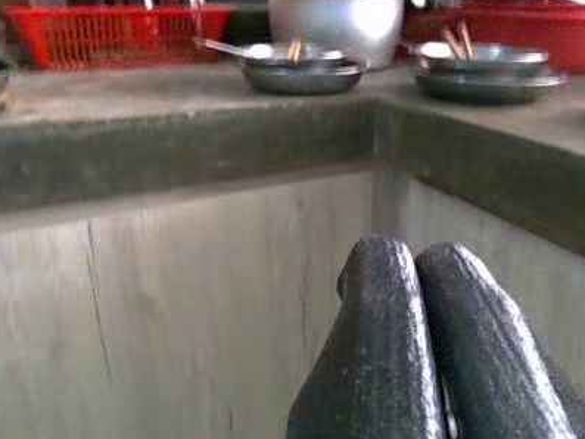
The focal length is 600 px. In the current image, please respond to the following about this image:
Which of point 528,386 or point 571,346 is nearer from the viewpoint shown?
point 528,386

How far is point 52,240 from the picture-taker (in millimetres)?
575

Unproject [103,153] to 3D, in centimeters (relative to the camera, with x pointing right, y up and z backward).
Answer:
(-17.1, 6.0, -56.8)

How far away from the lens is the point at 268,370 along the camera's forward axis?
738 millimetres

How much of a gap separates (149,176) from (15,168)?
113mm

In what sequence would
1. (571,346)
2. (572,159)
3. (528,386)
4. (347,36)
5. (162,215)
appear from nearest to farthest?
(528,386), (572,159), (571,346), (162,215), (347,36)

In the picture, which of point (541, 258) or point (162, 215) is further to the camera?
point (162, 215)

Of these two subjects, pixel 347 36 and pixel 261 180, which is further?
pixel 347 36

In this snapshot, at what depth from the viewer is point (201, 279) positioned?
0.656 m

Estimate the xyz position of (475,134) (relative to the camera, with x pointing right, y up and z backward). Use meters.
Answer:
(0.169, 0.079, -0.541)

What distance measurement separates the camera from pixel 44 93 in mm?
687

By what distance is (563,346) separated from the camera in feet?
1.716

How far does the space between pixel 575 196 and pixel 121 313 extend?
17.60 inches

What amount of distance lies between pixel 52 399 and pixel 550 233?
0.507 m

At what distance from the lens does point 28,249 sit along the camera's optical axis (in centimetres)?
56.9

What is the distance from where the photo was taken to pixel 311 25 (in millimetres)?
849

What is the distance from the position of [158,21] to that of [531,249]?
615 mm

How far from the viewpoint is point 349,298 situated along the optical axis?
0.081 metres

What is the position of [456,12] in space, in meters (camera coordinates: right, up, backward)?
(0.256, 0.326, -0.915)

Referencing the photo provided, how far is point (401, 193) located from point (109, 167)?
32.5cm

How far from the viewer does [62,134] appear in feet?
1.803

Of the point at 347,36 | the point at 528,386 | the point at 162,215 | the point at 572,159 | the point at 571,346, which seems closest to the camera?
the point at 528,386
